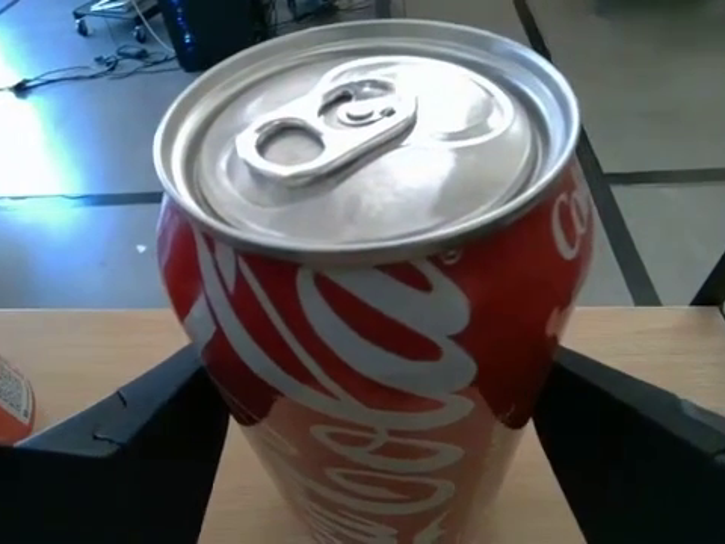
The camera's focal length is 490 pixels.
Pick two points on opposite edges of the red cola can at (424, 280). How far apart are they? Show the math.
True span ~ 5.8 cm
Opposite edges: (170, 292), (584, 273)
Span in the image = sqrt((584 - 170)**2 + (292 - 273)**2) = 414 px
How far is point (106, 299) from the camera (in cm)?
165.3
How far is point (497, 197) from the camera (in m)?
0.06
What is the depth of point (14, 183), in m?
2.16
